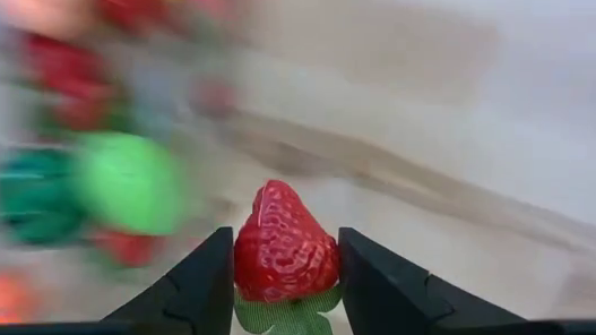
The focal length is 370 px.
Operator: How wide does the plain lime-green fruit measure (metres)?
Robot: 0.064 m
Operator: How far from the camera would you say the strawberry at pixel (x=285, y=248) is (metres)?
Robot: 0.096 m
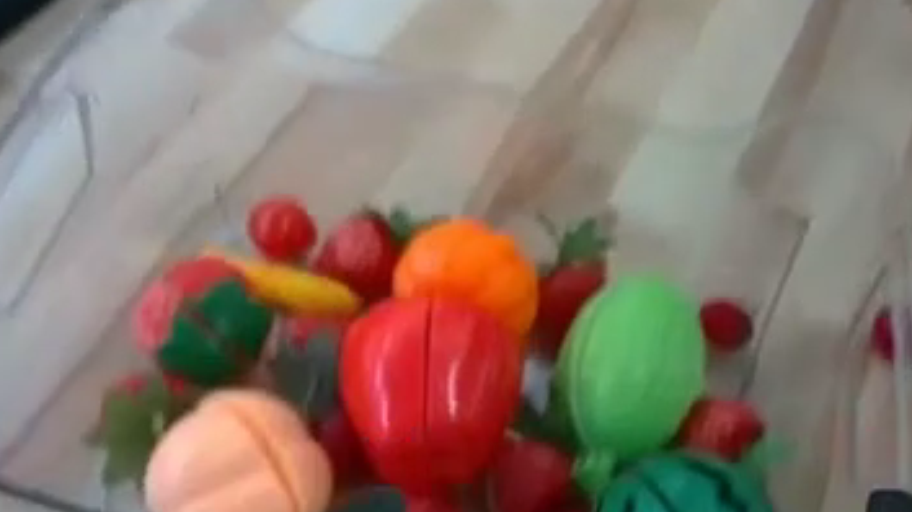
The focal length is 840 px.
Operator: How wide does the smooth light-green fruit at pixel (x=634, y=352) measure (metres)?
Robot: 0.049 m
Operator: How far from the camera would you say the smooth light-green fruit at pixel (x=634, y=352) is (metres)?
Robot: 0.282 m
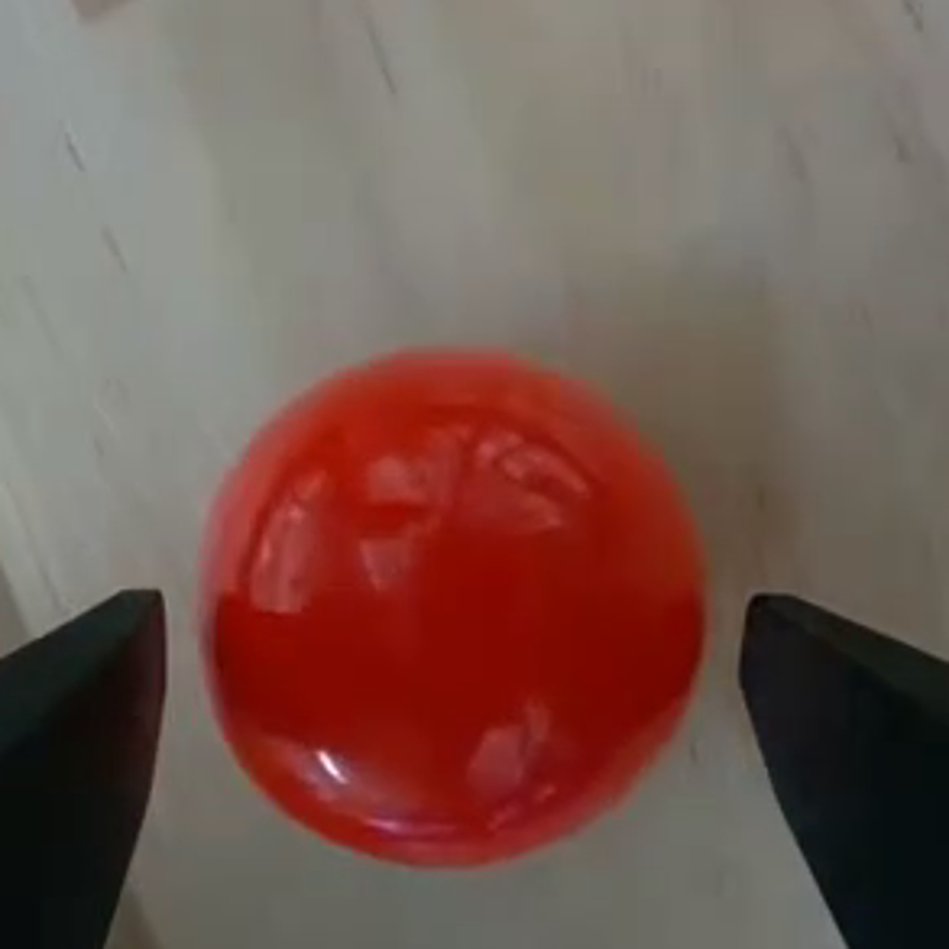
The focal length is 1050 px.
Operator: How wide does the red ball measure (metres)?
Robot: 0.051 m
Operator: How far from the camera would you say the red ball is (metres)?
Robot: 0.100 m
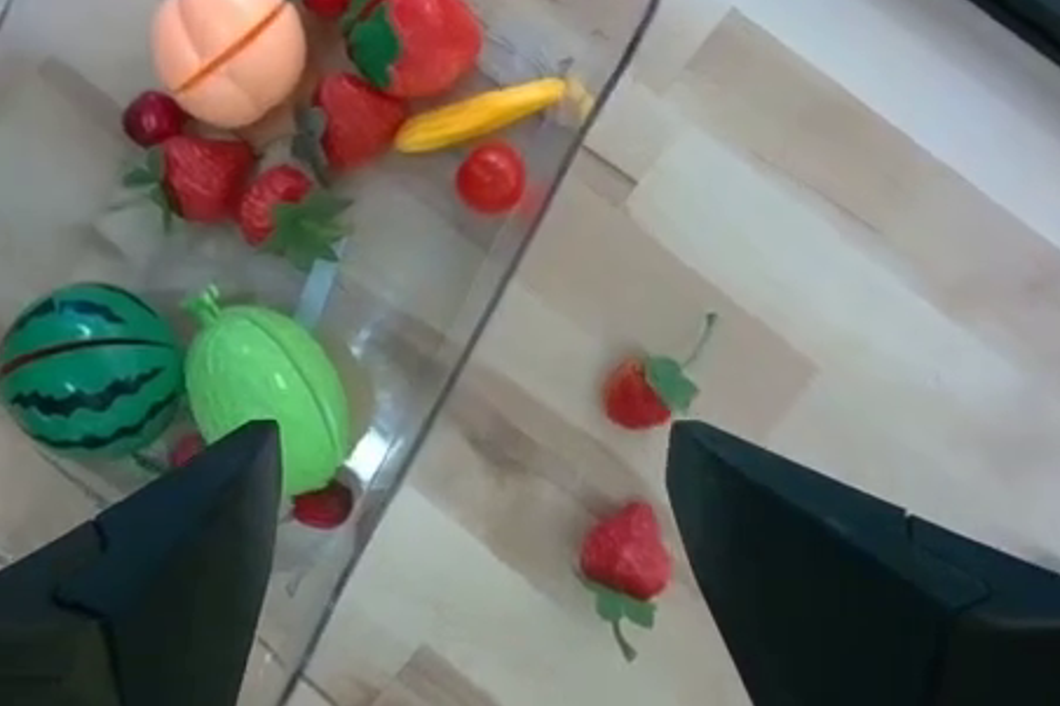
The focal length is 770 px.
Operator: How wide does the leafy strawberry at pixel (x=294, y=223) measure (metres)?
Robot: 0.042 m
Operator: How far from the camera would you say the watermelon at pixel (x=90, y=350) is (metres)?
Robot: 0.246 m
